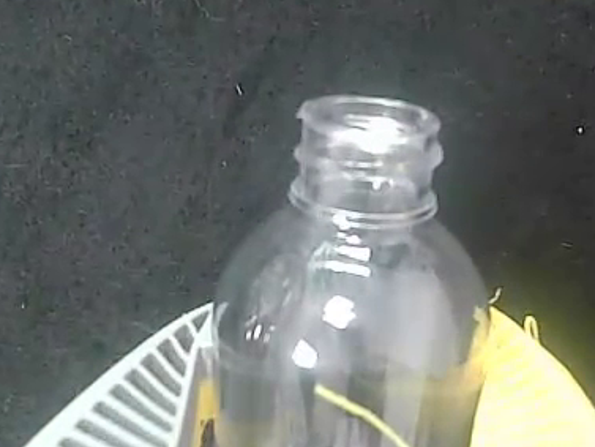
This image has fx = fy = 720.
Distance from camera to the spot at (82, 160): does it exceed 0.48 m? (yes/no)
No.
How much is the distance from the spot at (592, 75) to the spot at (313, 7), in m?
0.07 m.
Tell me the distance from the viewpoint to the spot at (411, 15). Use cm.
17 cm.
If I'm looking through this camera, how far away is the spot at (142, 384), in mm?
108 mm.
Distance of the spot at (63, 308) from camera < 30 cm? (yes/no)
Yes.
